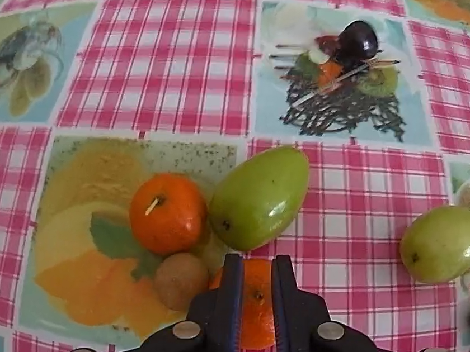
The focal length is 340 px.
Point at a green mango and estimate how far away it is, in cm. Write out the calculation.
Pixel: (261, 194)
Endpoints: (219, 238), (303, 154)
Span in the image = sqrt((303 - 219)^2 + (238 - 154)^2) = 119 px
True span: about 5.7 cm
Distance = focal length * true span / span in the image = 340 * 5.7 / 119 = 16.3 cm
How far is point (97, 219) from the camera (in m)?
0.173
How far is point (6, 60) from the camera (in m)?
0.215
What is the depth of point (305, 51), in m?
0.226
